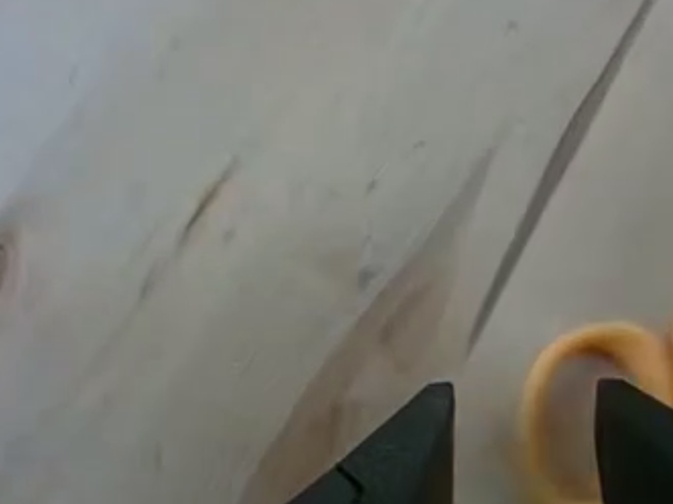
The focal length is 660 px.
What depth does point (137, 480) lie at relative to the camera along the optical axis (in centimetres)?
11.8

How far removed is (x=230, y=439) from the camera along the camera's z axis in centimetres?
11.7

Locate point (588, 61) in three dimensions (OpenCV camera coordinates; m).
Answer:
(0.049, -0.038, 0.124)

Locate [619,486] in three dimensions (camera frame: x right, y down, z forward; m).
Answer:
(0.039, 0.033, 0.084)

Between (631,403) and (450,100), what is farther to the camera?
(450,100)

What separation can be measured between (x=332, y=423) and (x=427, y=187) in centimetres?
4.6

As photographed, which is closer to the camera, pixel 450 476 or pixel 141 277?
pixel 450 476

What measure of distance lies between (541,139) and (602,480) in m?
0.064

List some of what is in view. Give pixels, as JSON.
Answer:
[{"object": "handle ring", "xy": [537, 454]}]

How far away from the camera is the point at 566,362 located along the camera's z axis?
11.2 cm

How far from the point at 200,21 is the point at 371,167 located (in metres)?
0.044

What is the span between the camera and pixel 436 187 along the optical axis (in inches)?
4.83

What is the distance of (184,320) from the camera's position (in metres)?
0.123

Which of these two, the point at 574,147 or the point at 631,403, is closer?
the point at 631,403

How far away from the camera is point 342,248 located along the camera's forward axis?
0.122m

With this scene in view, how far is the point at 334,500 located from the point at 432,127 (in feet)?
0.259

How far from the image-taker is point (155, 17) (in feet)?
0.450

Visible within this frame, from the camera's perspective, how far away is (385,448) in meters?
0.078
